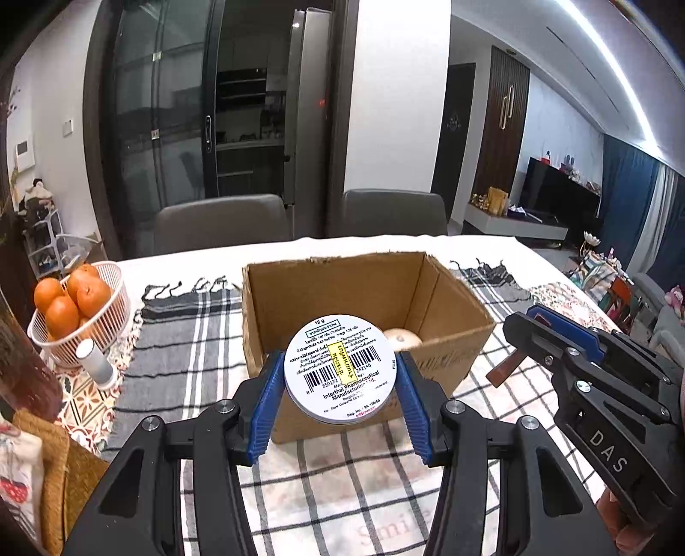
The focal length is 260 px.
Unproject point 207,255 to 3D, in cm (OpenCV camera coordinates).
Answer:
(-32.3, -8.6, 58.6)

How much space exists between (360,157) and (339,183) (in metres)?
0.194

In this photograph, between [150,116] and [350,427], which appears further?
[150,116]

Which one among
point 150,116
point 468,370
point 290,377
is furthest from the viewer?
point 150,116

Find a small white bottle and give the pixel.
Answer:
(96, 364)

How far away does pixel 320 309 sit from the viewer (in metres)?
0.341

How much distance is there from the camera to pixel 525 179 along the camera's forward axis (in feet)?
7.961

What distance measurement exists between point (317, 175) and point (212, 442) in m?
1.702

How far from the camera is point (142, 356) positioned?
1.061ft

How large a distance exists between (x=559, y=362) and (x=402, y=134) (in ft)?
5.148

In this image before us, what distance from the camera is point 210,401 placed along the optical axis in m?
0.290

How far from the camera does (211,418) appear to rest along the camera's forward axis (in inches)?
2.76

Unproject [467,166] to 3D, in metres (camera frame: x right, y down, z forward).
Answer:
(1.465, -1.418, 2.509)

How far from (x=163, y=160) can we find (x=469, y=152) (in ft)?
9.581

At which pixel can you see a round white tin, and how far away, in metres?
(341, 370), 0.106 metres

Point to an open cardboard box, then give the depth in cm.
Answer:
[334, 291], 32.9 cm

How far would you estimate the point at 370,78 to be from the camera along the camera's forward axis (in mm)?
1067

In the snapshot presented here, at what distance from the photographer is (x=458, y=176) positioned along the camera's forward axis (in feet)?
8.898

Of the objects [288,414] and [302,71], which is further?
[302,71]

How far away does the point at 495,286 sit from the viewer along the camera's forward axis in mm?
562
